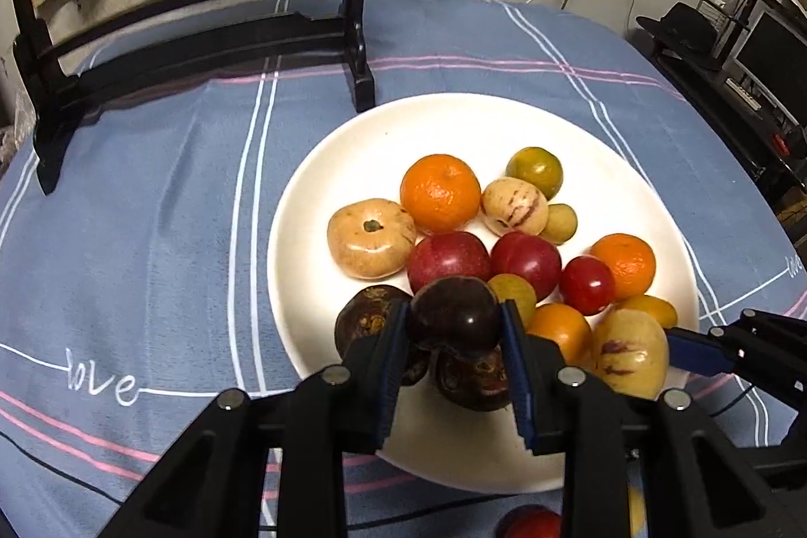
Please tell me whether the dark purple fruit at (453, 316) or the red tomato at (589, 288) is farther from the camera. The red tomato sits farther back.
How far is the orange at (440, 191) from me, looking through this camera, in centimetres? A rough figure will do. It's about 19 cm away.
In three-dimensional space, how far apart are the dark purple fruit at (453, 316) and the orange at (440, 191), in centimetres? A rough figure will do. The distance is about 9 cm.
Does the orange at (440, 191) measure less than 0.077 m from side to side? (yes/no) Yes.
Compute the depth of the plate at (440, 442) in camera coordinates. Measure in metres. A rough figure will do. It's 0.13 m away.
